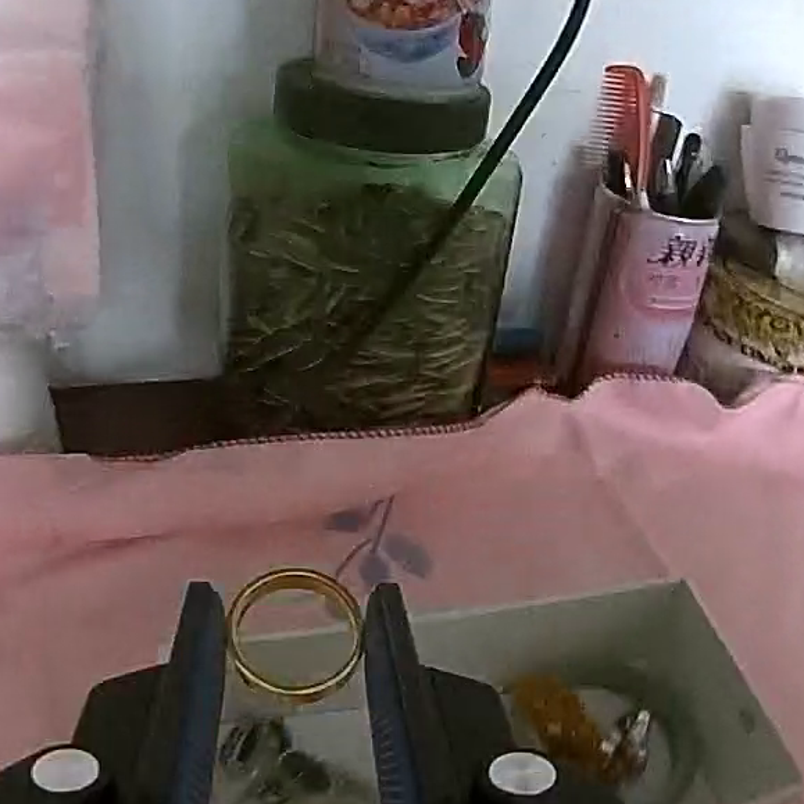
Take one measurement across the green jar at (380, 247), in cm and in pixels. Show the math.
Actual size ≈ 11.2 cm
Opposite edges: (229, 244), (508, 250)
Size in pixels = sqrt((508 - 229)^2 + (250 - 244)^2) = 279 px
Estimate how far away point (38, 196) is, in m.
0.266
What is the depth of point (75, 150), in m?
0.263
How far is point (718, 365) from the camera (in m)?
0.416
